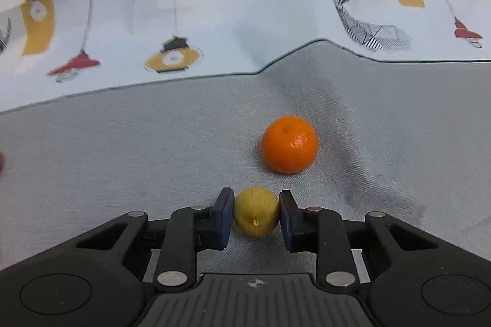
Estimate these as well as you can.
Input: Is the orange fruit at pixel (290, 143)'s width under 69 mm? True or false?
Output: True
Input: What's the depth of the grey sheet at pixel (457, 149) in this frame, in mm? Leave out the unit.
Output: 199
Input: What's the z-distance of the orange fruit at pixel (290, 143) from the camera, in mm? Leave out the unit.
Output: 179
